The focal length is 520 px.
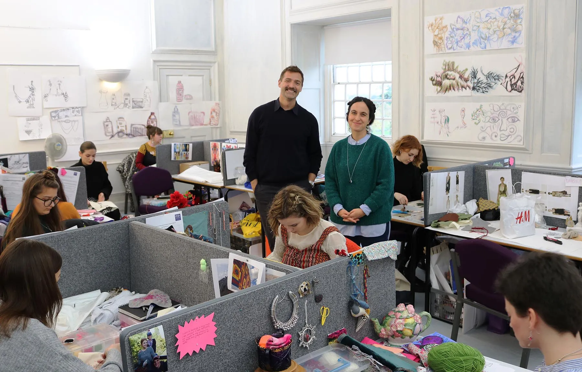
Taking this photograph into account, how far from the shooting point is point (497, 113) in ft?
16.1

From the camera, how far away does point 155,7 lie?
23.4ft

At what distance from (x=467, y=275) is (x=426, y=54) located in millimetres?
3352

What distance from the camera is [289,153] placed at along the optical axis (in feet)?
10.5

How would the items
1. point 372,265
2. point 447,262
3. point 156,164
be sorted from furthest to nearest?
1. point 156,164
2. point 447,262
3. point 372,265

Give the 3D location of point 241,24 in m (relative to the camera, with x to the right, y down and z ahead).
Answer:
(-0.73, -2.35, 7.52)

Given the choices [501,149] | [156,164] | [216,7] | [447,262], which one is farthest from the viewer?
[216,7]

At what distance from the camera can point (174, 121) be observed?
7.50 meters

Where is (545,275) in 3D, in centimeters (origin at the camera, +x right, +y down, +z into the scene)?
(59, 21, 121)

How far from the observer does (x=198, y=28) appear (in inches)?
299

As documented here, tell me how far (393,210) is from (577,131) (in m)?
1.94

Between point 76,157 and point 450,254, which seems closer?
point 450,254

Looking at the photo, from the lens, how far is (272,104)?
3.23m

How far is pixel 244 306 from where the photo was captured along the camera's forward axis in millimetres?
1479

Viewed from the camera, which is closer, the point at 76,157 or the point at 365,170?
the point at 365,170

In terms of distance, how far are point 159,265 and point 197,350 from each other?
979 mm

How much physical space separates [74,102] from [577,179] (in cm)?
573

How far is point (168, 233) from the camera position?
223 cm

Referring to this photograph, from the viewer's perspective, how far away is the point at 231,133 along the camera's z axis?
26.1 ft

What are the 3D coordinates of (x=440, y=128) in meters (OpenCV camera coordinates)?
(1.55, -0.60, 5.35)

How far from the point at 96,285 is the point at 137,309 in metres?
0.37

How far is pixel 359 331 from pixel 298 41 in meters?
5.55

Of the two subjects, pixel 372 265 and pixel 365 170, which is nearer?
pixel 372 265
